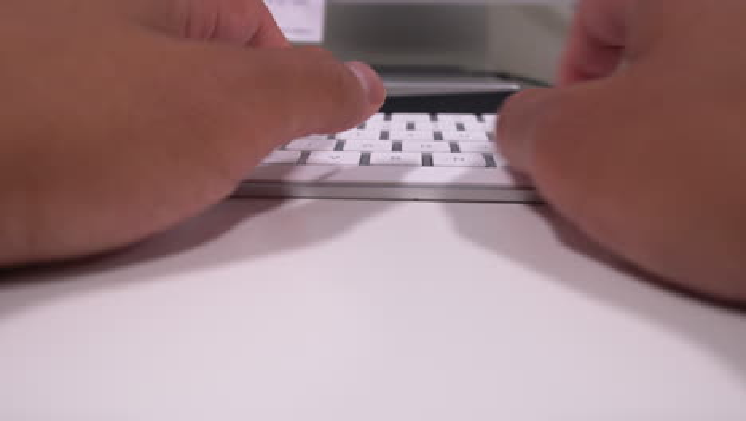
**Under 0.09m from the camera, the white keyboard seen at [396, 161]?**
no

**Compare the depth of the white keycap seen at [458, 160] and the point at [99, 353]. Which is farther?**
the white keycap seen at [458, 160]

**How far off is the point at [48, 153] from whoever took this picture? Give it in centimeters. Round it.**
~13cm

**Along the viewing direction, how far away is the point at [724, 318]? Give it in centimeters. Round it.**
~12cm

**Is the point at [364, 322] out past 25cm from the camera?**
no

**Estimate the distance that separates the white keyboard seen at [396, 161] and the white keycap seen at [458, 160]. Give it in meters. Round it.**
~0.02m

